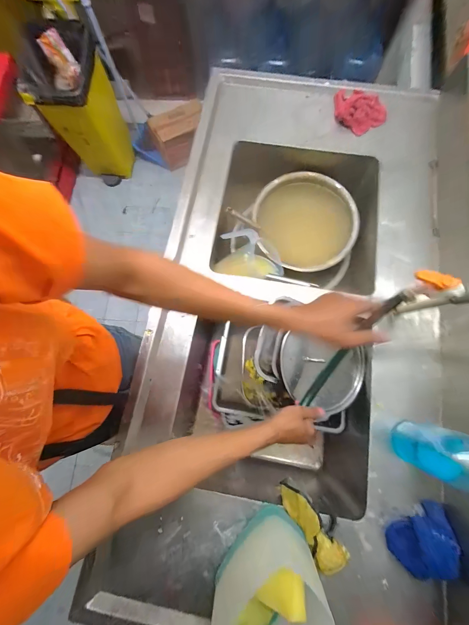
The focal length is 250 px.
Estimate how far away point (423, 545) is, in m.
0.472
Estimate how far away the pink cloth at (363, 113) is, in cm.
80.4
